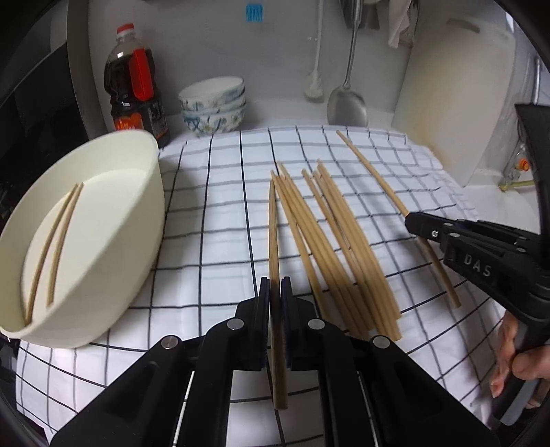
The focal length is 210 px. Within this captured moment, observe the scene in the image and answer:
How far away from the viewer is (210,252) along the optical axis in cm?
19.2

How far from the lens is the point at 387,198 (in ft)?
0.841

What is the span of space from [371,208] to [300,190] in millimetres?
91

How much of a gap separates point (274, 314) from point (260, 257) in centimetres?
7.8

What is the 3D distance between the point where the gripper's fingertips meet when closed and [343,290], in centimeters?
7.2

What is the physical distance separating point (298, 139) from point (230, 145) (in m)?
0.108

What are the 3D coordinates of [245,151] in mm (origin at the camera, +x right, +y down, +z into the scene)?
(-45, -116, 296)

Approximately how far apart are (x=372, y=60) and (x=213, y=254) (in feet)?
1.724

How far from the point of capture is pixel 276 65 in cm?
33.5

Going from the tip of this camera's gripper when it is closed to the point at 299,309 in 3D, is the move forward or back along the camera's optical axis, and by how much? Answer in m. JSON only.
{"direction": "back", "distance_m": 0.038}

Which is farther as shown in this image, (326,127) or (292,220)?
(326,127)

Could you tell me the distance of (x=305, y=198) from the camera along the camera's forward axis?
9.63 inches

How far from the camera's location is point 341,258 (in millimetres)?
192

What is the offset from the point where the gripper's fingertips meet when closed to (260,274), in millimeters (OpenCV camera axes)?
(-13, 4, 50)

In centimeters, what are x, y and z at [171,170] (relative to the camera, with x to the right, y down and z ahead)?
(-15.1, -8.7, 27.1)

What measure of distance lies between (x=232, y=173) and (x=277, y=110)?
0.782 ft

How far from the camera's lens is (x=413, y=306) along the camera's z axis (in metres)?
0.159

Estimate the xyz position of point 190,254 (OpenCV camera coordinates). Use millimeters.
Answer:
(-80, 23, 188)

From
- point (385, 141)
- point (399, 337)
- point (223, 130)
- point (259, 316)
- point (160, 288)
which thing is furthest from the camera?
point (385, 141)

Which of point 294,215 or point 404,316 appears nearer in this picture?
point 404,316

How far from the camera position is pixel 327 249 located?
19.7cm

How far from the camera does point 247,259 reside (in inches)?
7.47

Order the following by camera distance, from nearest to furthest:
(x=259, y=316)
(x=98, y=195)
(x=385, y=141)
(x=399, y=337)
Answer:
(x=259, y=316) < (x=399, y=337) < (x=98, y=195) < (x=385, y=141)

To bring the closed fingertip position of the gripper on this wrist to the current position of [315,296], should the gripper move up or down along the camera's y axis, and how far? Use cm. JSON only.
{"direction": "down", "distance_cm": 2.1}

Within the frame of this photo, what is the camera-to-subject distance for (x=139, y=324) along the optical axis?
0.452ft

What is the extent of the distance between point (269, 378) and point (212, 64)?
483 mm

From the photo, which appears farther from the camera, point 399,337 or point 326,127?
point 326,127
